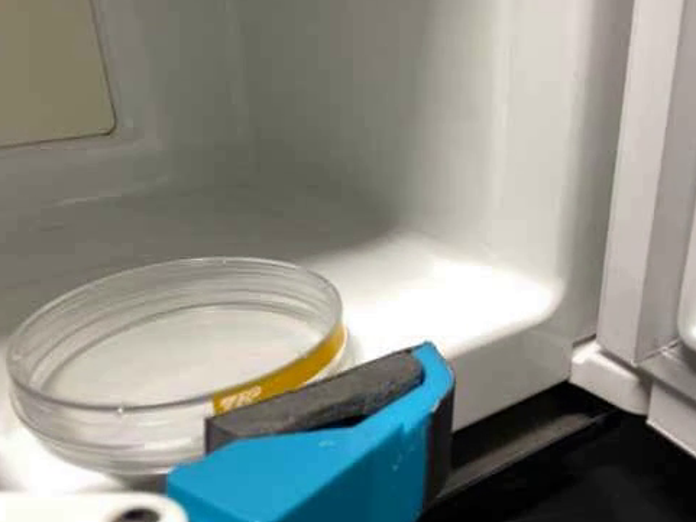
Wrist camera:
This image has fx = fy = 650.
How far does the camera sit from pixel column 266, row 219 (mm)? About 354 mm.
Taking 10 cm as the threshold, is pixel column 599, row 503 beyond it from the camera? Yes
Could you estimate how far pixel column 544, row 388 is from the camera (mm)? It's roughly 241 mm from the lens.
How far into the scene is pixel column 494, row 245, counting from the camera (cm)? Looks like 25.0 cm.
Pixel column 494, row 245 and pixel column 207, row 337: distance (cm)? Approximately 11.4 cm.
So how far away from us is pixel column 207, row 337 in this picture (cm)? Close to 21.0 cm.
